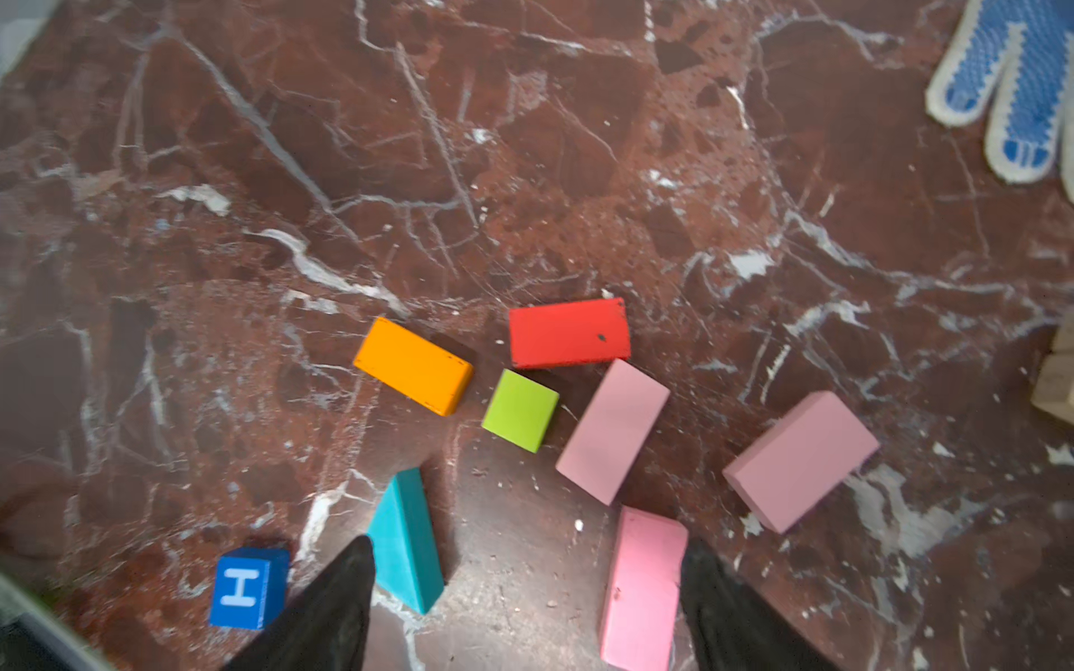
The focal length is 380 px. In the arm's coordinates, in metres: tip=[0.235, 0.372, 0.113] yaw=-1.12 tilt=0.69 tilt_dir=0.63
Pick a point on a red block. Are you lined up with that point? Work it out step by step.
Red block: pixel (564, 334)
Where the gripper would land if lowered straight down: (548, 487)
Error right in the picture ≈ 0.011 m
Error up in the picture ≈ 0.073 m
Picture right, in the arm's axes = (cos(yaw), sin(yaw)) = (cos(-1.12), sin(-1.12)) = (0.436, -0.900)
Picture up, in the arm's axes = (-sin(yaw), cos(yaw)) = (0.900, 0.436)
Move = error right × picture right + error up × picture up = 0.011 × (0.436, -0.900) + 0.073 × (0.900, 0.436) = (0.070, 0.022) m
Target = tip + move = (0.235, 0.372) + (0.070, 0.022) = (0.305, 0.394) m
Distance to move = √(0.070² + 0.022²) = 0.073 m
Lined up (within 0.02 m)? 0.073 ≥ 0.02, so no
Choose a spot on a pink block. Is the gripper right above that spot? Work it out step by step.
Pink block: pixel (807, 453)
Where the gripper would land if lowered straight down: (548, 487)
Error right in the picture ≈ 0.120 m
Error up in the picture ≈ 0.018 m
Picture right, in the arm's axes = (cos(yaw), sin(yaw)) = (cos(-1.12), sin(-1.12)) = (0.436, -0.900)
Picture up, in the arm's axes = (-sin(yaw), cos(yaw)) = (0.900, 0.436)
Move = error right × picture right + error up × picture up = 0.120 × (0.436, -0.900) + 0.018 × (0.900, 0.436) = (0.069, -0.100) m
Target = tip + move = (0.235, 0.372) + (0.069, -0.100) = (0.304, 0.272) m
Distance to move = √(0.069² + (-0.100)²) = 0.121 m
Lined up (within 0.02 m)? 0.121 ≥ 0.02, so no
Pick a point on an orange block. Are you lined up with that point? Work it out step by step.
Orange block: pixel (415, 367)
Where the gripper would land if lowered straight down: (548, 487)
Error right in the picture ≈ -0.067 m
Error up in the picture ≈ 0.058 m
Picture right, in the arm's axes = (cos(yaw), sin(yaw)) = (cos(-1.12), sin(-1.12)) = (0.436, -0.900)
Picture up, in the arm's axes = (-sin(yaw), cos(yaw)) = (0.900, 0.436)
Move = error right × picture right + error up × picture up = -0.067 × (0.436, -0.900) + 0.058 × (0.900, 0.436) = (0.023, 0.086) m
Target = tip + move = (0.235, 0.372) + (0.023, 0.086) = (0.258, 0.458) m
Distance to move = √(0.023² + 0.086²) = 0.089 m
Lined up (within 0.02 m)? 0.089 ≥ 0.02, so no
